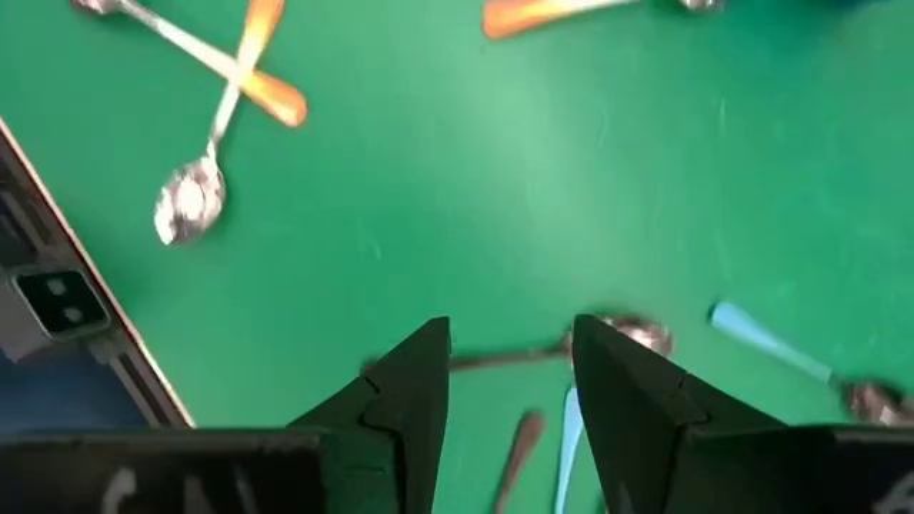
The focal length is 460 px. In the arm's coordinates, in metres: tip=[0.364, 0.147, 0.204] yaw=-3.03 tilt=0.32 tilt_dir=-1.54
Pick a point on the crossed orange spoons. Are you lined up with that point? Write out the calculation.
Crossed orange spoons: pixel (236, 76)
Where the gripper would land: (470, 271)
Error right in the image ≈ -0.148 m
Error up in the image ≈ 0.125 m
Image right, in the arm's axes = (cos(yaw), sin(yaw)) = (cos(-3.03), sin(-3.03)) = (-0.994, -0.111)
Image up, in the arm's axes = (-sin(yaw), cos(yaw)) = (0.111, -0.994)
Move = error right * image right + error up * image up = -0.148 * (-0.994, -0.111) + 0.125 * (0.111, -0.994) = (0.161, -0.108) m
Target = tip + move = (0.364, 0.147) + (0.161, -0.108) = (0.525, 0.039) m
Distance to move = sqrt(0.161^2 + (-0.108)^2) = 0.194 m
Lined up (within 0.02 m)? 0.194 >= 0.02, so no
